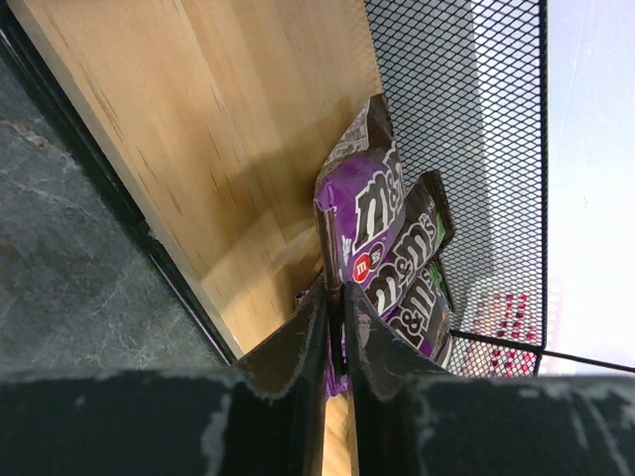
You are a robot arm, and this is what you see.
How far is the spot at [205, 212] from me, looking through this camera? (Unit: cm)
14.3
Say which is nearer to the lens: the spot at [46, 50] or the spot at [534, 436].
spot at [534, 436]
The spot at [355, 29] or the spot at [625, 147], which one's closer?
spot at [355, 29]
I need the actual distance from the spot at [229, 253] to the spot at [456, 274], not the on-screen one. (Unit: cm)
33.5
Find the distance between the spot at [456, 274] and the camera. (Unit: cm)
43.7
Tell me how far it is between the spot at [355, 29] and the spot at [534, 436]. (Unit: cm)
20.6
